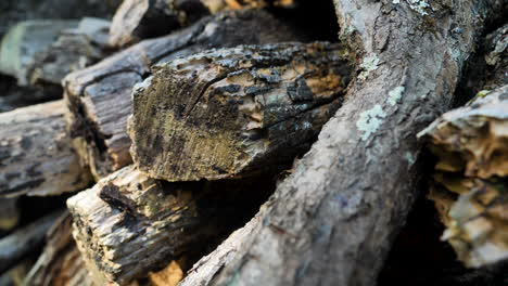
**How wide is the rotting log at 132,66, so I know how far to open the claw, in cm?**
~13.1 cm

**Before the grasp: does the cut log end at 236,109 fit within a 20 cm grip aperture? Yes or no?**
yes

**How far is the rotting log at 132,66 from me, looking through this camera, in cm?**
~57.4 cm

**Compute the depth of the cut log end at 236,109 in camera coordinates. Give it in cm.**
~41.8 cm

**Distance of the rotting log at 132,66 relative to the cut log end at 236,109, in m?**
~0.210 m

